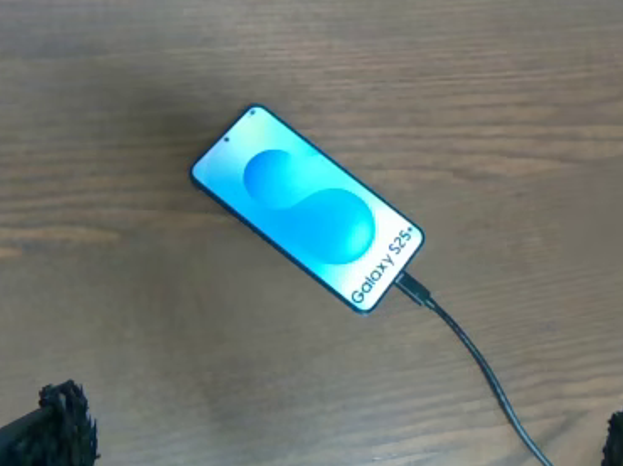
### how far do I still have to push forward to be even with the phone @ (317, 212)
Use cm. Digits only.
27.6

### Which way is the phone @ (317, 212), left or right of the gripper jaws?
left

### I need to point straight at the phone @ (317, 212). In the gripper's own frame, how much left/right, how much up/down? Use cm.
2.2 to the left, then 7.4 down

